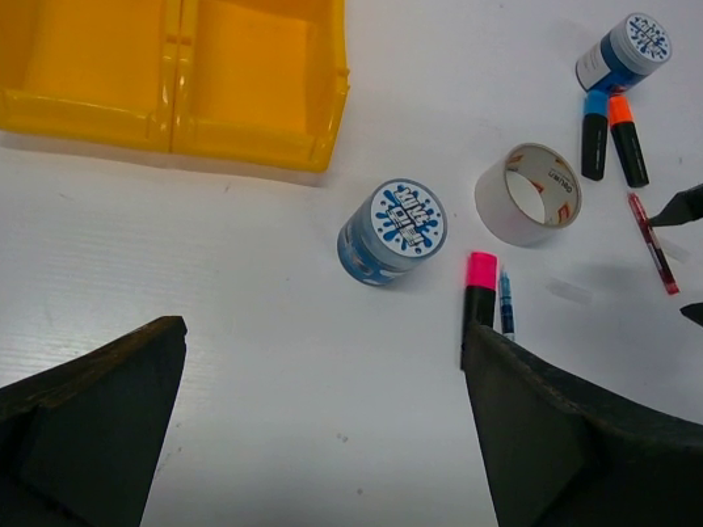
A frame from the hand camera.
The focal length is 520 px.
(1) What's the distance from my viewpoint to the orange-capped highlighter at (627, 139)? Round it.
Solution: 57 cm
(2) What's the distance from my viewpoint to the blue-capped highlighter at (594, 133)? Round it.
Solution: 55 cm
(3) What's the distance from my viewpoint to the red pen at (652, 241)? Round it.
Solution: 55 cm
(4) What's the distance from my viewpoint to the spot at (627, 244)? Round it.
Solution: 54 cm
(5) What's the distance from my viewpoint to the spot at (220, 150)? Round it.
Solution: 39 cm
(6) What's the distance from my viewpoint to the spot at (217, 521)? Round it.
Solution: 34 cm
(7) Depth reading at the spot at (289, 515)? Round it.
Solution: 35 cm
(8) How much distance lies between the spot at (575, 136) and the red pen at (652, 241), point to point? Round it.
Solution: 14 cm
